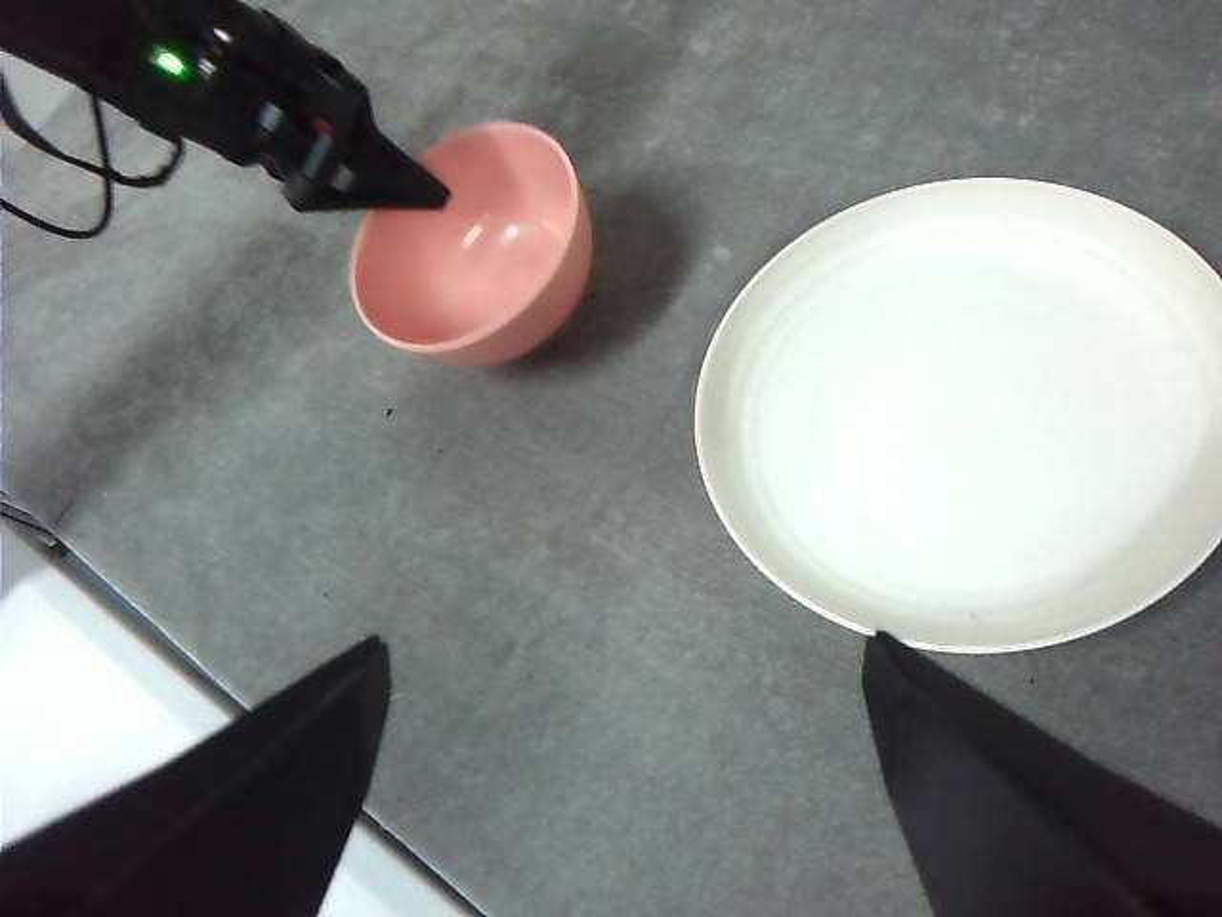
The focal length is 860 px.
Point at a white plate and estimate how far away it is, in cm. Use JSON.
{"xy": [961, 392], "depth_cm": 34.8}
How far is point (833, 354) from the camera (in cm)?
37.4
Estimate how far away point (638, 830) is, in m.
0.321
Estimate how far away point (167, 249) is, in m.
0.566
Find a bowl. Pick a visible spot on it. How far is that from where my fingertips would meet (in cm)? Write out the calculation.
Where the fingertips would meet: at (633, 662), depth: about 12.3 cm
Bowl: at (472, 281), depth: about 45.2 cm
Forward = object depth - fingertip depth = 45.2 - 12.3 = 32.9 cm
Right of the fingertips: about -8.2 cm
Down from the fingertips: about -12.1 cm
Total distance = sqrt(forward^2 + right^2 + down^2) = sqrt(32.9^2 + (-8.2)^2 + (-12.1)^2) = 36.0 cm
